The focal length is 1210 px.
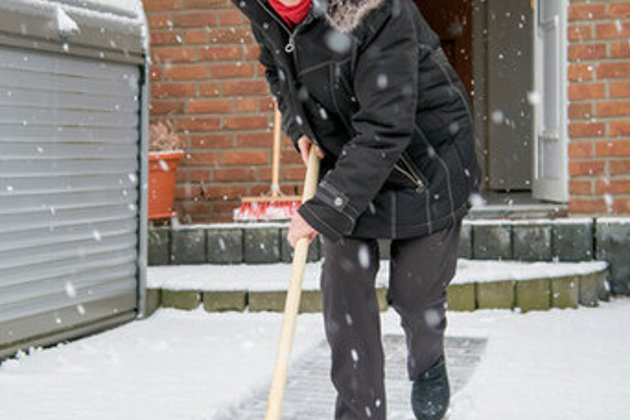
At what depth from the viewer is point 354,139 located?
109 inches

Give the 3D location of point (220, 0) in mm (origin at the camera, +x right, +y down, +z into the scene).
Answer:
(-523, -1147, 6710)

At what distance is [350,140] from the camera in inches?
117

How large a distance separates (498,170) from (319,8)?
24.7 feet

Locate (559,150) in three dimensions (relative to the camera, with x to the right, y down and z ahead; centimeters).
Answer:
(128, -31, 649)

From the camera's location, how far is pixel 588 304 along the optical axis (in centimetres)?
568

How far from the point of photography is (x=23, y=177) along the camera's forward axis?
14.5ft

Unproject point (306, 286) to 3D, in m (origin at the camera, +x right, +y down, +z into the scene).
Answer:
(-0.04, 0.33, 5.28)

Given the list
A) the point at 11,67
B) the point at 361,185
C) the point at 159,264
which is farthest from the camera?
the point at 159,264

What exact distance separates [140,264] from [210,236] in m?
0.94

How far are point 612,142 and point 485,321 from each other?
1471mm

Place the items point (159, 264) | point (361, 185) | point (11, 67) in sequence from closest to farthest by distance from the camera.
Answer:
1. point (361, 185)
2. point (11, 67)
3. point (159, 264)

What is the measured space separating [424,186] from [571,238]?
126 inches

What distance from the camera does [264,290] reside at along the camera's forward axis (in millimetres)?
5387

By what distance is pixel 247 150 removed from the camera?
6712mm

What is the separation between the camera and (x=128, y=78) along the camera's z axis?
5.19 m

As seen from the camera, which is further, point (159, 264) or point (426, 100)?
point (159, 264)

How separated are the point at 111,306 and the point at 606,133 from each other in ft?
8.80

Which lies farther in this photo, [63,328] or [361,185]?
[63,328]

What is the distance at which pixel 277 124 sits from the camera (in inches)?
254

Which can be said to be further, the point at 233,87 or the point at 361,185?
the point at 233,87

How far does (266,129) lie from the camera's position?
670 cm

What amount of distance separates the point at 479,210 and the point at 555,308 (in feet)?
3.43
